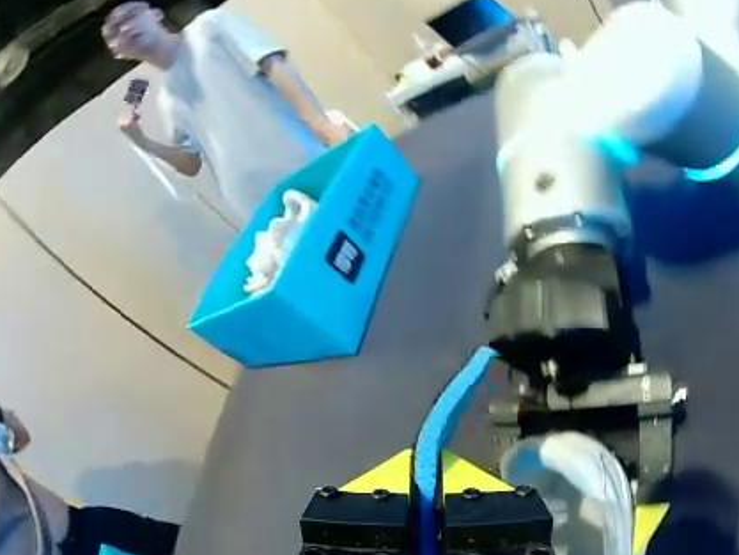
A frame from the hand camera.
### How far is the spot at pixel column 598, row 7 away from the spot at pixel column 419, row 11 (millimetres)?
Somewhere around 1031 millimetres.

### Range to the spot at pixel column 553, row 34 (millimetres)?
Approximately 1563 millimetres.

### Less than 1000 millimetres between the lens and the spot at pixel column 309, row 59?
no

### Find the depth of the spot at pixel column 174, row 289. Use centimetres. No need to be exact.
That's 161 centimetres.

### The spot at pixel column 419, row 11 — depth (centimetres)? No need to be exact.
The depth is 183 centimetres.

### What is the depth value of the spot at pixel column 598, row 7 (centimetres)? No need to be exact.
Roughly 129 centimetres from the viewpoint.

